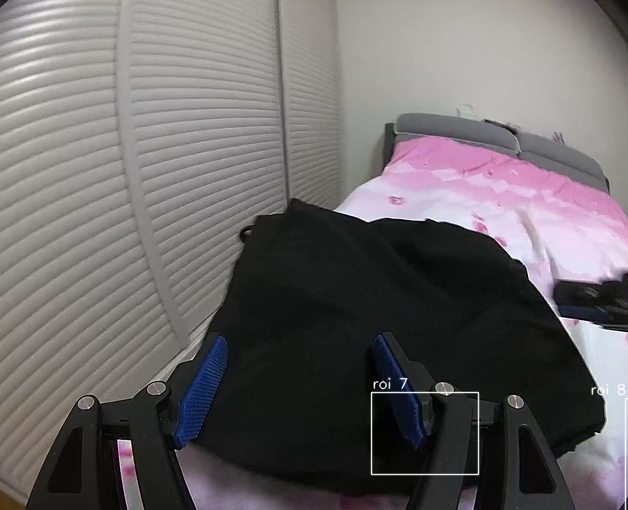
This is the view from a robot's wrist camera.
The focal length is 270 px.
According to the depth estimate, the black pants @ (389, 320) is 155 mm from the camera.
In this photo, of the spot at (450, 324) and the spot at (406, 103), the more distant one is the spot at (406, 103).
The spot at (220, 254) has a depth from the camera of 977 mm.
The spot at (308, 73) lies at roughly 1364 mm from the camera.
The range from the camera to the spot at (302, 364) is 120 mm.
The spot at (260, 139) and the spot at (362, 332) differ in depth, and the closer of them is the spot at (362, 332).
